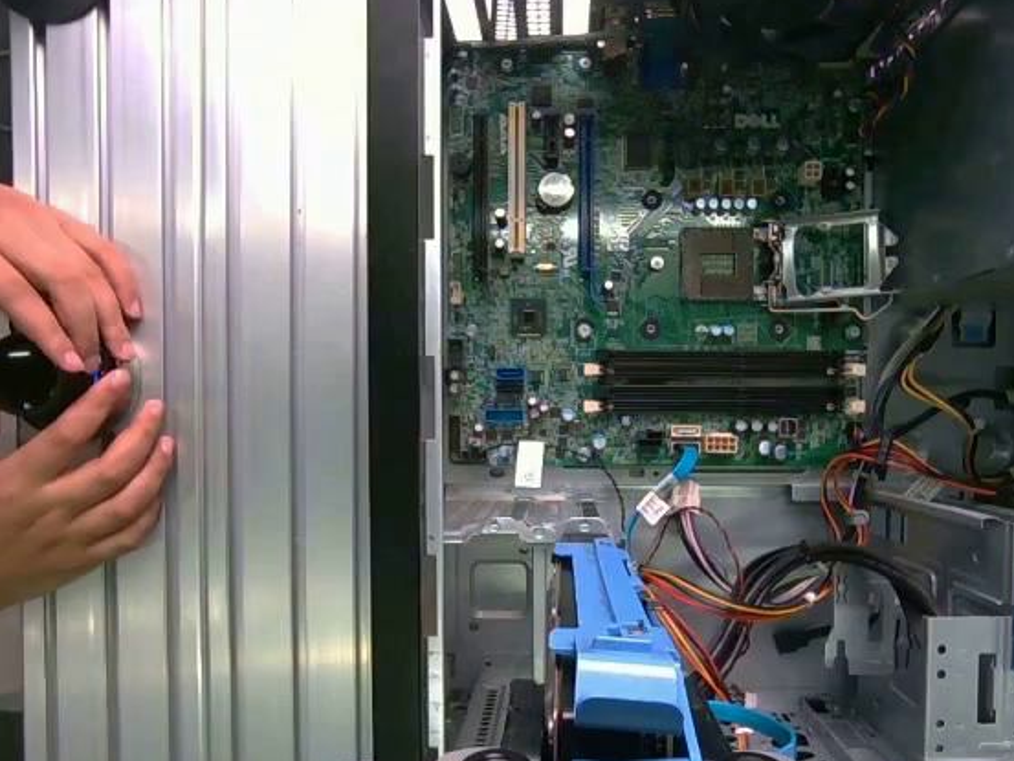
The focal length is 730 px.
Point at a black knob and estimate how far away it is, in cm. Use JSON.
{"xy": [28, 387], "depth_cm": 39.8}
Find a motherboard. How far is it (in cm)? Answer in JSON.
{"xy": [662, 235], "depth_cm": 42.2}
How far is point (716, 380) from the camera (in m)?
0.421
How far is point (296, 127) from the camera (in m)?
0.439
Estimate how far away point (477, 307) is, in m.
0.424
